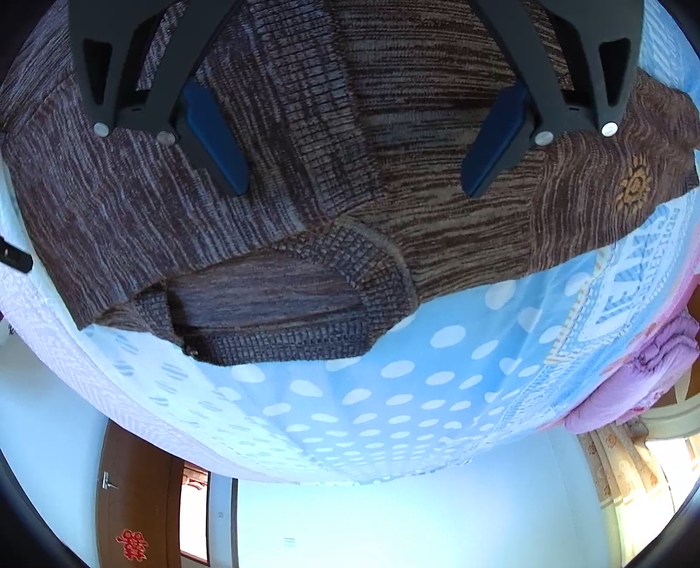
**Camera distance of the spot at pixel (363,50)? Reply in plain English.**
80 mm.

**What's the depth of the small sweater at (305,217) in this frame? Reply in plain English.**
The depth is 120 mm.

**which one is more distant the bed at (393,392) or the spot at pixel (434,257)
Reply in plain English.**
Looks like the bed at (393,392).

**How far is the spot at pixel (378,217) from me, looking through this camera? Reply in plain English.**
Close to 127 mm.

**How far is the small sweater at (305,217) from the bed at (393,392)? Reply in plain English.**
Around 215 mm, point to point.

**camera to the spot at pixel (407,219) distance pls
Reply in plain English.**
It's 130 mm away.

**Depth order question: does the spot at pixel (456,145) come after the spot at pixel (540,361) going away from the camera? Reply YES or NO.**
NO

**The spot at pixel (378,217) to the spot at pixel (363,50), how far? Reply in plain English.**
Somewhere around 78 mm.

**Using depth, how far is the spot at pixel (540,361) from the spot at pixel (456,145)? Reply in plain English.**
Around 292 mm.

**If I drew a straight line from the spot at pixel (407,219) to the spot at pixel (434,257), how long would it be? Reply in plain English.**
approx 30 mm

